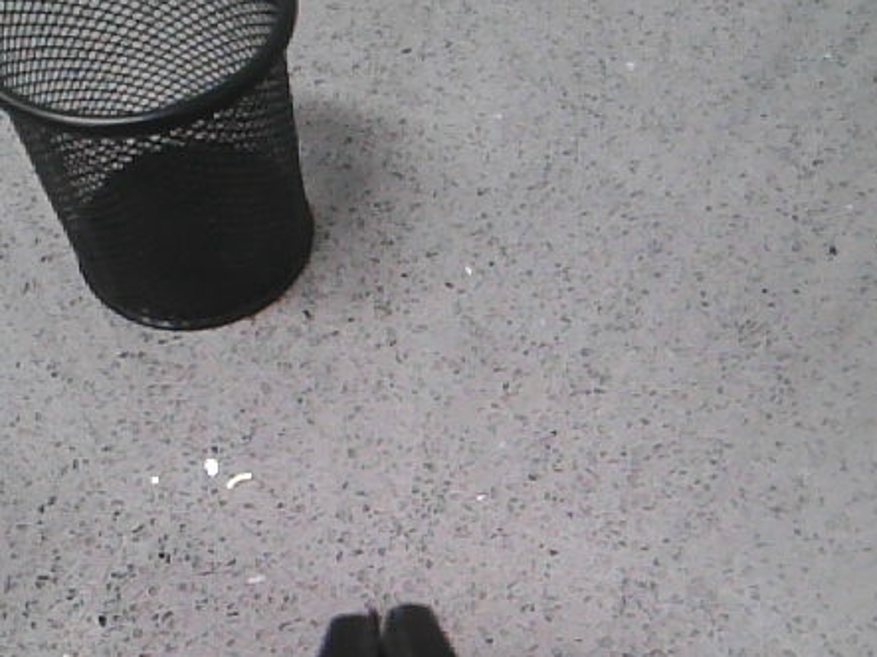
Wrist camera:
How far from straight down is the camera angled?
roughly 34 degrees
